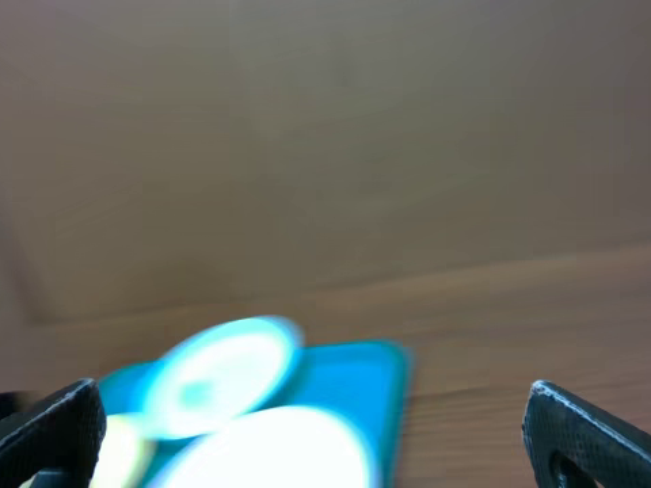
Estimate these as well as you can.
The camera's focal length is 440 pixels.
Looking at this photo, what's the depth of the point at (71,106)? I need it in inches. Round it. Don't use digits.
twenty-nine inches
What's farther from the viewpoint: the point at (601,189) or the point at (311,121)?
the point at (311,121)
How far off is the point at (323,252) from whoever took this picture? I need it in inches. Round it. Don't use digits.
twenty-eight inches
